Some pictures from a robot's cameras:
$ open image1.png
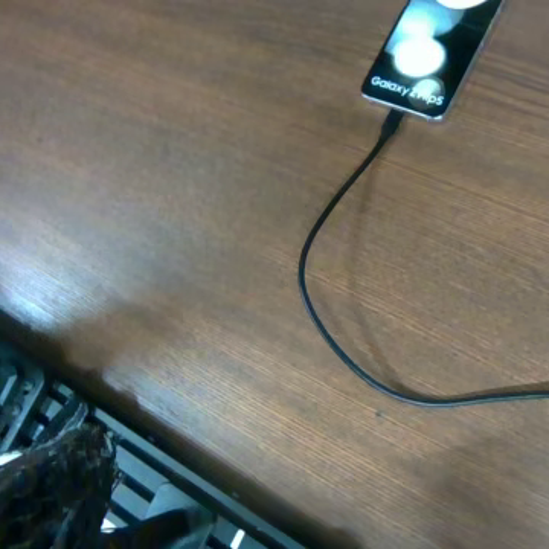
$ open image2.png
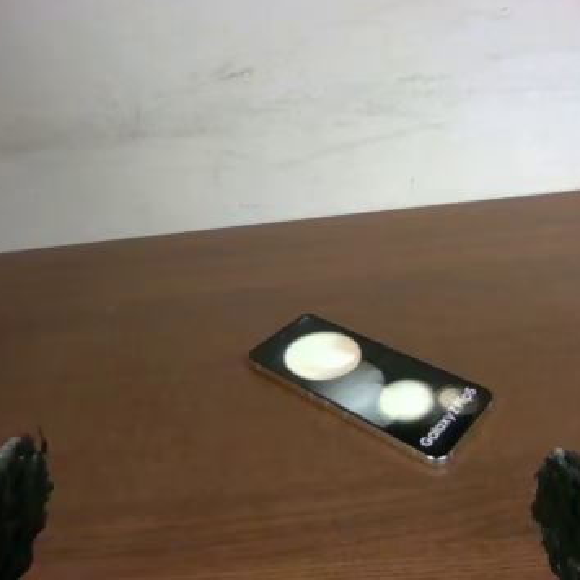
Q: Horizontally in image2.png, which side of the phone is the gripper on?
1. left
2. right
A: 1. left
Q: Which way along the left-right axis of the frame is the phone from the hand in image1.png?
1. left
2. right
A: 2. right
